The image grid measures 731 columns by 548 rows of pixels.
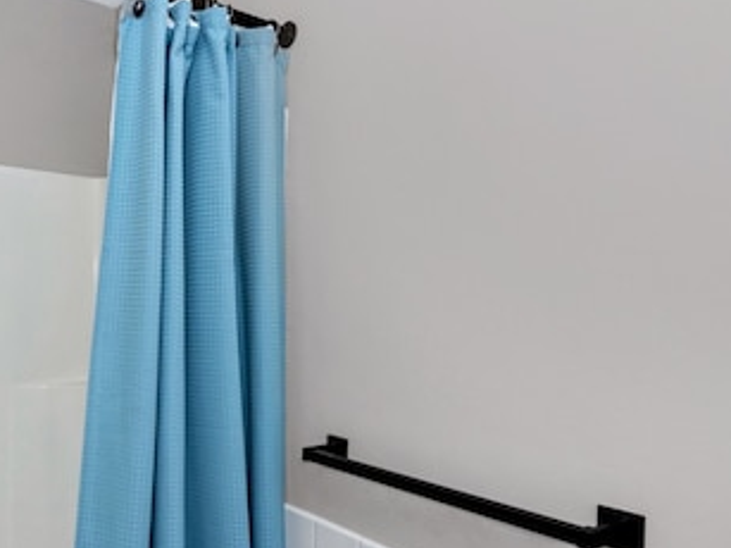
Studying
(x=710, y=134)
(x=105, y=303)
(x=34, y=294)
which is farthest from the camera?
(x=34, y=294)

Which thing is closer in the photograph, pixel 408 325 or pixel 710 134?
pixel 710 134

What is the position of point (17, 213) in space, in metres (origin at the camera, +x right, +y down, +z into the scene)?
(-0.93, -0.16, 1.53)

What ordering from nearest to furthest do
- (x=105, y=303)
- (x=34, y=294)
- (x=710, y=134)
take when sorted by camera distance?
(x=710, y=134)
(x=105, y=303)
(x=34, y=294)

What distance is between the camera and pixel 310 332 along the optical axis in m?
1.21

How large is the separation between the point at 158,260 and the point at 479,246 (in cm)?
49

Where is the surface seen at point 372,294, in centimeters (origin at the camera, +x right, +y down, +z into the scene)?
(0, 3, 111)

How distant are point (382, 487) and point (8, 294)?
1.07m

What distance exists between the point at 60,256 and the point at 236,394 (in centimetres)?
87

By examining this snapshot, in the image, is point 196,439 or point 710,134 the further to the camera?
point 196,439

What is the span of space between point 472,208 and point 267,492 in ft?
1.95

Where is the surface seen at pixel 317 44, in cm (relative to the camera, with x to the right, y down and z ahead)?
(-10, -44, 121)

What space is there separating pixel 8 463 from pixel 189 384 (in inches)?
31.1

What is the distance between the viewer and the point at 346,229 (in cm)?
116

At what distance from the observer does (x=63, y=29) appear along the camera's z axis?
1664 mm

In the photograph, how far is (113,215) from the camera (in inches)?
38.9

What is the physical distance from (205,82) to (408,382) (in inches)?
24.3

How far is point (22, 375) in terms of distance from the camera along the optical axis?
59.8 inches

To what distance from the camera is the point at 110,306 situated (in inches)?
38.7

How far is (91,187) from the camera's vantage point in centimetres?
170

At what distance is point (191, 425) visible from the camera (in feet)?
3.51

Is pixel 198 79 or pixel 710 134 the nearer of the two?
pixel 710 134

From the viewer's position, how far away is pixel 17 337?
1.51 m
